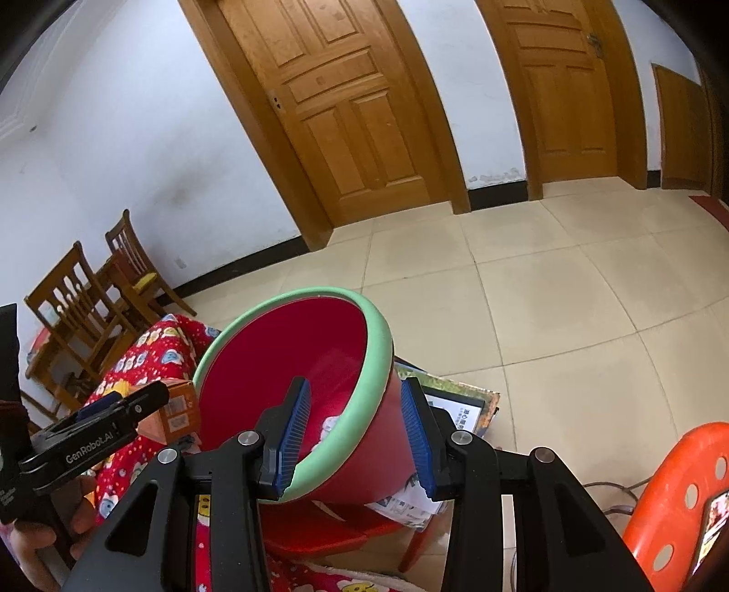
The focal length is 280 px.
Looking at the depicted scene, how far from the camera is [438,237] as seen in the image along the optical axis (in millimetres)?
1289

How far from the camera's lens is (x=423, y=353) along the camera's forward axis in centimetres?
85.6

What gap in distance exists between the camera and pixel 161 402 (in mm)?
156

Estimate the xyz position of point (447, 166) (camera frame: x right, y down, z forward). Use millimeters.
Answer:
(447, -726, 1224)

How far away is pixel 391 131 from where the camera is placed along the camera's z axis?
52.04 inches

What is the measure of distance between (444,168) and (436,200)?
1.085ft

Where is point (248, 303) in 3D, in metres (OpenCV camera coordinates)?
(-0.641, -0.047, 1.560)

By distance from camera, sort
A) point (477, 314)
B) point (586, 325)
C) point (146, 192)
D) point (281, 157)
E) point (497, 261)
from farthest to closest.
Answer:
point (146, 192), point (281, 157), point (497, 261), point (477, 314), point (586, 325)

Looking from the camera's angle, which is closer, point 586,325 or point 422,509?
point 422,509

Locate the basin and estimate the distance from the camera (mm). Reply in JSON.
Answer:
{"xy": [377, 346], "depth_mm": 210}

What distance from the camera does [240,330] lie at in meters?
0.340

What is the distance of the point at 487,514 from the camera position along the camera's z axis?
0.155 ft

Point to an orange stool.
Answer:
(675, 482)

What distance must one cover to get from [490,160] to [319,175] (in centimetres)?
100.3

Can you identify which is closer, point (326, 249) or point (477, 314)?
point (477, 314)

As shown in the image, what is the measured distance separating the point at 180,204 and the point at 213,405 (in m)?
1.816

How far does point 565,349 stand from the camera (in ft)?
2.105

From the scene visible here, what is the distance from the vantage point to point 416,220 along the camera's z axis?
1492mm

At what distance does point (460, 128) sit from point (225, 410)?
4.656 ft
